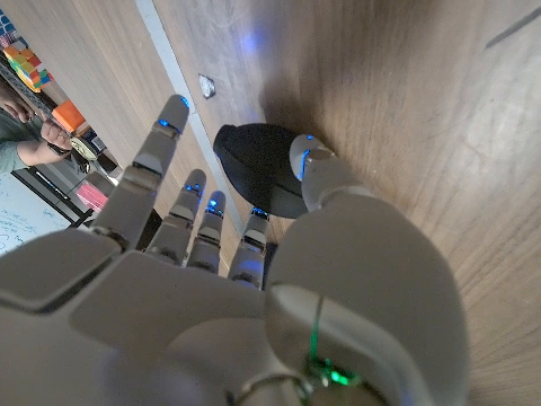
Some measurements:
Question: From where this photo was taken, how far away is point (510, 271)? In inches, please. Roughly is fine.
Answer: Approx. 7 in

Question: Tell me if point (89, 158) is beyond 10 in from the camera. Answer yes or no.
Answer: Yes

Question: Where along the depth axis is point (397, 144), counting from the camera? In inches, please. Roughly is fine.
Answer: Approx. 6 in

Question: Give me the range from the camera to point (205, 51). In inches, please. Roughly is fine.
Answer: Approx. 6 in

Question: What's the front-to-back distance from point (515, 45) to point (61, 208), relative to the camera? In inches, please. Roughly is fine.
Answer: Approx. 59 in

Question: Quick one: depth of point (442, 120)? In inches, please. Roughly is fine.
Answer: Approx. 5 in

